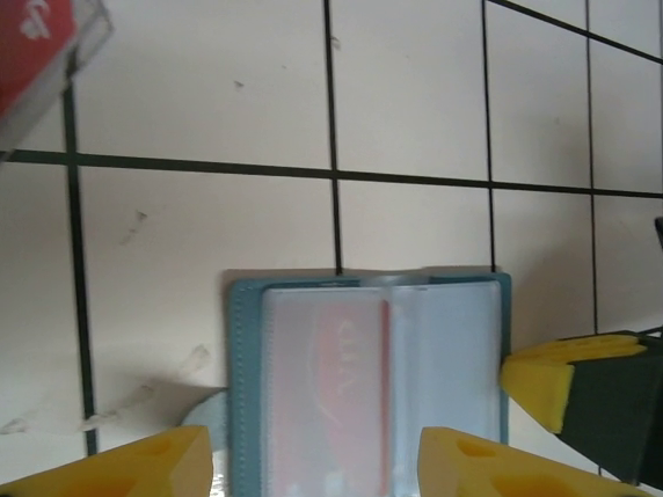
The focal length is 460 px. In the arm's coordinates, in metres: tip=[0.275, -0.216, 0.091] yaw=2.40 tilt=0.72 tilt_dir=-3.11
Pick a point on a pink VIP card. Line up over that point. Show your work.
Pink VIP card: pixel (325, 457)
Going straight down, the gripper lands at: (191, 380)
Error right in the image ≈ 0.051 m
Error up in the image ≈ -0.035 m
Image right, in the arm's axes = (cos(yaw), sin(yaw)) = (cos(2.40), sin(2.40)) = (-0.737, 0.675)
Image up, in the arm's axes = (-sin(yaw), cos(yaw)) = (-0.675, -0.737)
Move = error right * image right + error up * image up = 0.051 * (-0.737, 0.675) + (-0.035) * (-0.675, -0.737) = (-0.014, 0.060) m
New position = tip + move = (0.275, -0.216) + (-0.014, 0.060) = (0.261, -0.156) m
Length of the move = sqrt((-0.014)^2 + 0.060^2) = 0.062 m
Lined up to begin with (within 0.02 m)? 0.062 >= 0.02, so no
